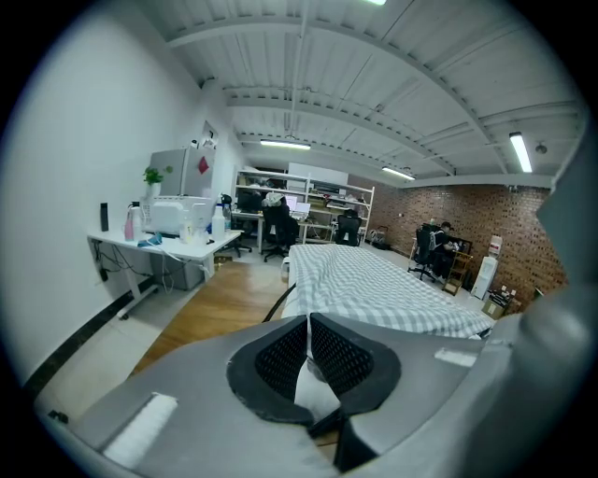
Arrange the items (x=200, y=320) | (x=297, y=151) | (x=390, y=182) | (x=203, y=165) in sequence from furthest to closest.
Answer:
(x=390, y=182) > (x=297, y=151) > (x=203, y=165) > (x=200, y=320)

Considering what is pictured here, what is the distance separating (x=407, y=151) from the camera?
2542 mm

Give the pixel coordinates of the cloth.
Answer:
(374,280)

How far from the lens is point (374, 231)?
5.063 metres

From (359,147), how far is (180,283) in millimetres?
4398

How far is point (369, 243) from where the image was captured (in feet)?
17.202

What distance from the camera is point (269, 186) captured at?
11.491 ft

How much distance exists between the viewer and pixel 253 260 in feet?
7.822

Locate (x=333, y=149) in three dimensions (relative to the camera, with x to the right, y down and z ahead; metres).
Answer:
(0.839, -2.516, 3.384)

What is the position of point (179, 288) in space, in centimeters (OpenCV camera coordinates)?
(-130.9, 50.3, 118.7)

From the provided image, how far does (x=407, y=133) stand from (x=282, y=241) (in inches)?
125.59

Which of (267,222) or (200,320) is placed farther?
(267,222)

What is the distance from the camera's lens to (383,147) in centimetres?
271.7

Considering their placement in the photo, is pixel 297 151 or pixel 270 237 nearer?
pixel 270 237

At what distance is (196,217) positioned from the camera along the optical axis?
779mm

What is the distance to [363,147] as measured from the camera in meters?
3.046

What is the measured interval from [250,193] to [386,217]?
5.016 meters

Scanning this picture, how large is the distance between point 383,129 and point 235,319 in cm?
334.1
